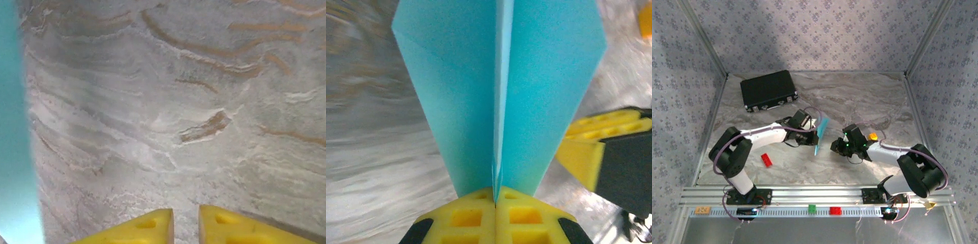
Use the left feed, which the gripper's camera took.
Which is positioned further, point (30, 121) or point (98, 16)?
point (30, 121)

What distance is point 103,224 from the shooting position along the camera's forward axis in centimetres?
17.5

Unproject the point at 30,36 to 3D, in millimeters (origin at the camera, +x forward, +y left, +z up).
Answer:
(186, 81, 53)

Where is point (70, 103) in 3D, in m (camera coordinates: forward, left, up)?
(0.169, 0.052, 0.011)

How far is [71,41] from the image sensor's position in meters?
0.15

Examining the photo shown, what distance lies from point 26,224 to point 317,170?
0.11 m

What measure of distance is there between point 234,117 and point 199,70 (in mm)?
20

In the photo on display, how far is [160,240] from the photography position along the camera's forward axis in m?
0.07

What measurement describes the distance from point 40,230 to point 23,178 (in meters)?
0.03

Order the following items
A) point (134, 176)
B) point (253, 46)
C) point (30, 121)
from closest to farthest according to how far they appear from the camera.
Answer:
point (253, 46) → point (134, 176) → point (30, 121)

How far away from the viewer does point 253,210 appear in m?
0.10

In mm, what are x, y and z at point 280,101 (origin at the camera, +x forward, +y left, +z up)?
(82, -33, 6)

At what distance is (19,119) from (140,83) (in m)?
0.05

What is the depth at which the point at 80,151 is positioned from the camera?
0.571ft

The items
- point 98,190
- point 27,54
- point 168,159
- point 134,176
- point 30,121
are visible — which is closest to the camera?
point 168,159

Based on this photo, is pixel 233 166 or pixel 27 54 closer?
pixel 233 166

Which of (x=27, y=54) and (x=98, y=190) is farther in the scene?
(x=27, y=54)

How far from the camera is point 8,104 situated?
0.11 meters

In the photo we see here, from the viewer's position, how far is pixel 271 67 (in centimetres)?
8.2

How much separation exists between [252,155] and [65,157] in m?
0.13

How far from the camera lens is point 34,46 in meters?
0.18

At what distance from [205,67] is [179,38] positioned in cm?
1.5

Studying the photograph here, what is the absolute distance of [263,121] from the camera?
0.287 ft
